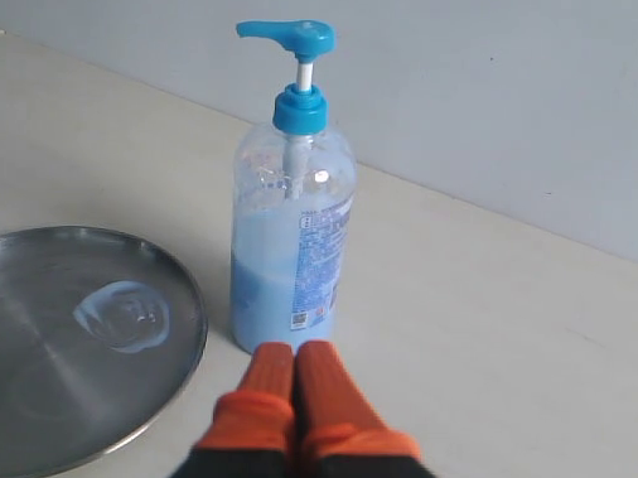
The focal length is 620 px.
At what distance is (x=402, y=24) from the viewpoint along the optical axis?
2.070ft

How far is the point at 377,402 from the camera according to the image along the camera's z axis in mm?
482

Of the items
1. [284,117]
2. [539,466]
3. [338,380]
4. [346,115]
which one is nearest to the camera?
[338,380]

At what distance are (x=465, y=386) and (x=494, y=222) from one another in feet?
0.766

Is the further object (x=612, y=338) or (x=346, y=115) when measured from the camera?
(x=346, y=115)

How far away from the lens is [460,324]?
1.827ft

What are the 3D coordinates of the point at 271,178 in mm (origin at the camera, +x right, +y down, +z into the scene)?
(-31, -40, 411)

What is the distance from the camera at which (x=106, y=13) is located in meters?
0.826

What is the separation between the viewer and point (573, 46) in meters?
0.565

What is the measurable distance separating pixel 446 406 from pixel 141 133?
1.591 ft

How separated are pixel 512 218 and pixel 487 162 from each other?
0.230ft

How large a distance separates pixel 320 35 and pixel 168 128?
443mm

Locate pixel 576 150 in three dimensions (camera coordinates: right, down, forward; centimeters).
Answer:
(24.8, -8.6, 61.5)

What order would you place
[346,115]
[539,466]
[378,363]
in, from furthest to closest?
[346,115], [378,363], [539,466]

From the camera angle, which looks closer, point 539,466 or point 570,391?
point 539,466

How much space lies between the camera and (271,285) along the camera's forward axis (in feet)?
1.481

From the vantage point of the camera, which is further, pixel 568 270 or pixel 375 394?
pixel 568 270

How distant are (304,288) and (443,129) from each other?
0.303 metres

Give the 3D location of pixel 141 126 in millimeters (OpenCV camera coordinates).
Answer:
(-222, -140, 764)

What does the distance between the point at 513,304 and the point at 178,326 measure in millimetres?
303

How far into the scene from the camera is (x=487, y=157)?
665 millimetres

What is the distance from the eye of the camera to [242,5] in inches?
28.04

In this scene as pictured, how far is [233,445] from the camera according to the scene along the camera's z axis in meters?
0.081
